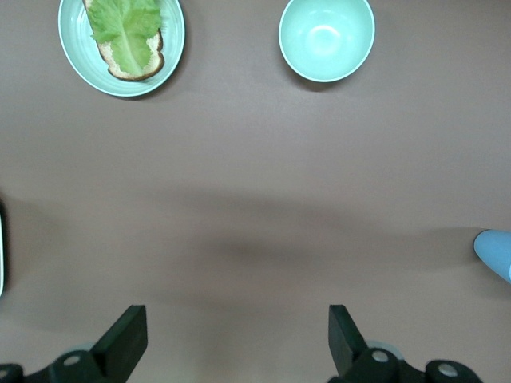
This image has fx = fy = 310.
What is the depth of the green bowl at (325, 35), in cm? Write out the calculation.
Physical size ≈ 13.4 cm
Edge pixels: (279, 41), (373, 41)
Size in pixels = 373 - 279 = 94 px
Depth = focal length · physical size / size in pixels = 310 · 13.4 / 94 = 44.2 cm
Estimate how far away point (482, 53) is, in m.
0.48
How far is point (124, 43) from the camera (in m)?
0.46
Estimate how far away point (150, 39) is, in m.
0.48
